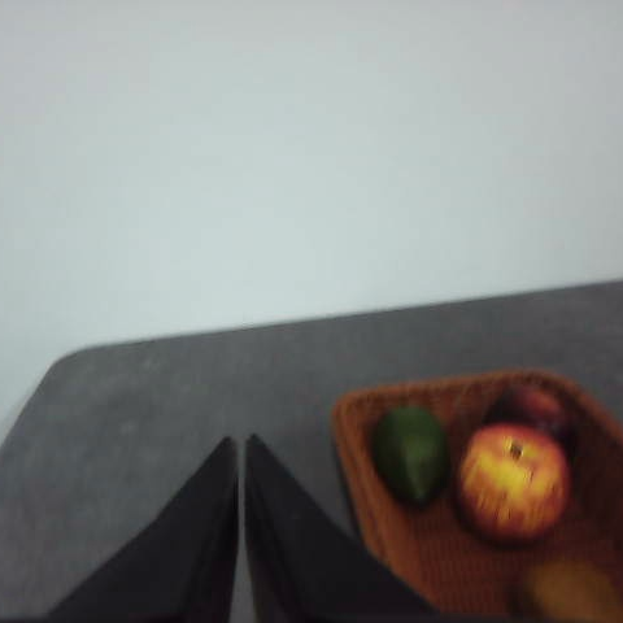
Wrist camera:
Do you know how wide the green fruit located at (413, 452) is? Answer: Probably around 5.3 cm.
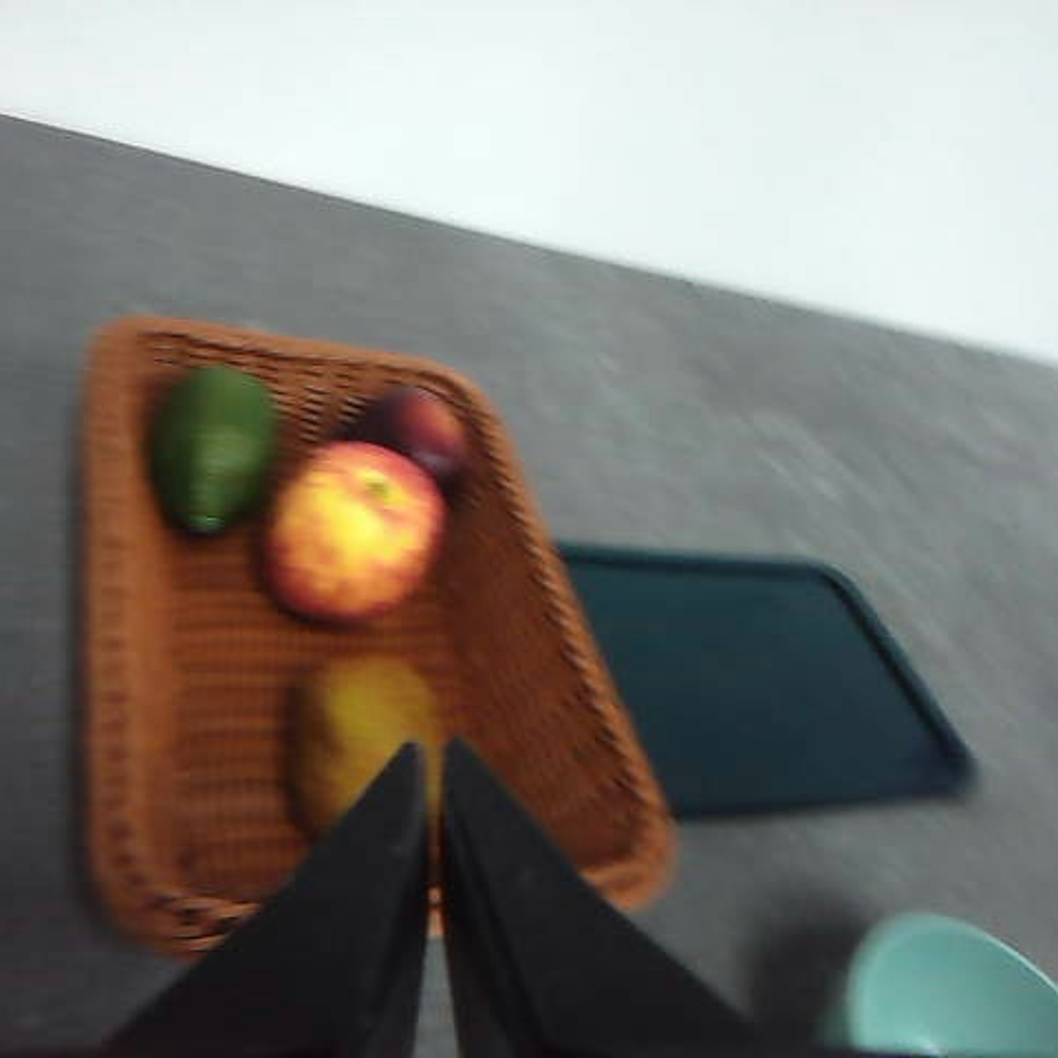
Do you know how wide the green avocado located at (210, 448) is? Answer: Probably around 5.3 cm.
